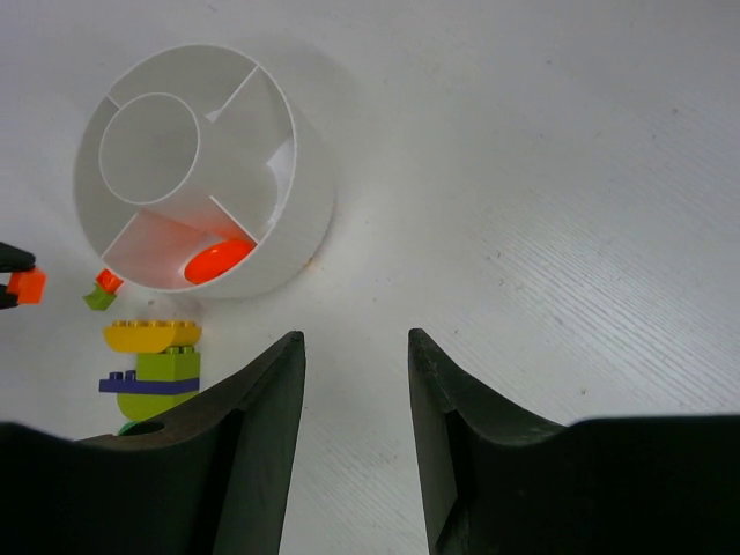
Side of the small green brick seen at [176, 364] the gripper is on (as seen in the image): right
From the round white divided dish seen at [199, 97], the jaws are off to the right as seen in the photo.
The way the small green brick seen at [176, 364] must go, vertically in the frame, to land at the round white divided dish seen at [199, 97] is up.
